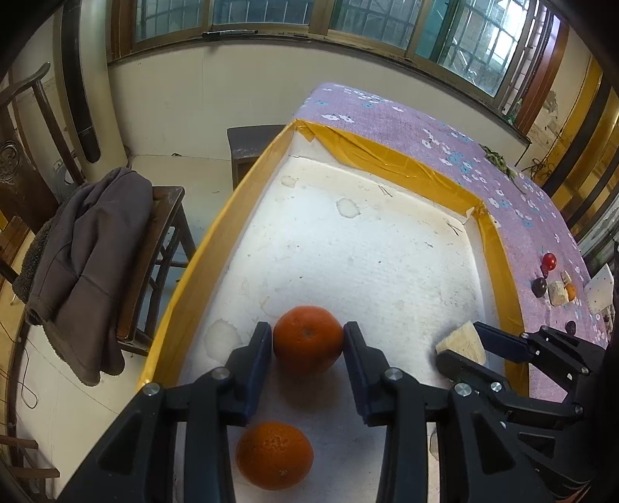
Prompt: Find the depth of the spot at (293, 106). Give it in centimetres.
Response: 106.8 centimeters.

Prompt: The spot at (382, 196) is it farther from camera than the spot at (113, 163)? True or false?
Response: False.

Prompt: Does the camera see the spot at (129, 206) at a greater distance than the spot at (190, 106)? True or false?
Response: False.

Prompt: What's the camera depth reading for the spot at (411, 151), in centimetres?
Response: 32.0 centimeters.

